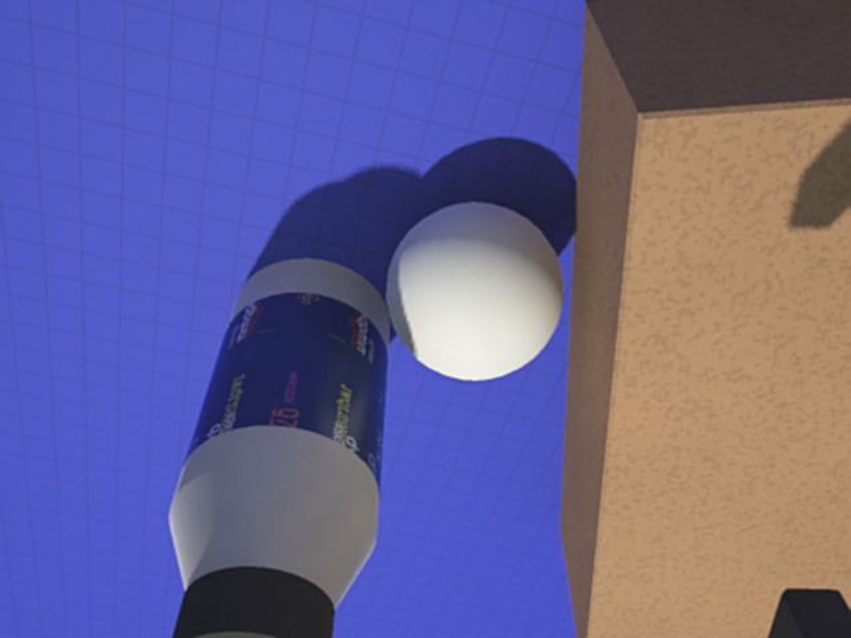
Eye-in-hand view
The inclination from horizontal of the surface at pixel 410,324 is 48°.
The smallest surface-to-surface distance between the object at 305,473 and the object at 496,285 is 0.009 m.
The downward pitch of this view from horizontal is 51°.
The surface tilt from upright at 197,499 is 24°.
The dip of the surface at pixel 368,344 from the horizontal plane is 90°.
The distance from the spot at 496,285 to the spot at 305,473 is 0.056 m.
